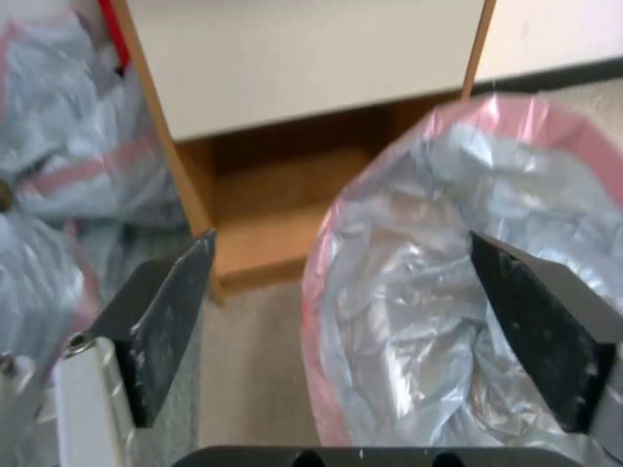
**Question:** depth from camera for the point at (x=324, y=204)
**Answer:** 0.603 metres

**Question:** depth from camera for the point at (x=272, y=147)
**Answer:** 0.690 metres

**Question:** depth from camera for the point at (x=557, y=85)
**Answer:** 0.927 metres

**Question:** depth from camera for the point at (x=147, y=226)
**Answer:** 0.645 metres

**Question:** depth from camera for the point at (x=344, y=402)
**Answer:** 0.240 metres

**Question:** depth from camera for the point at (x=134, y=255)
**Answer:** 0.639 metres

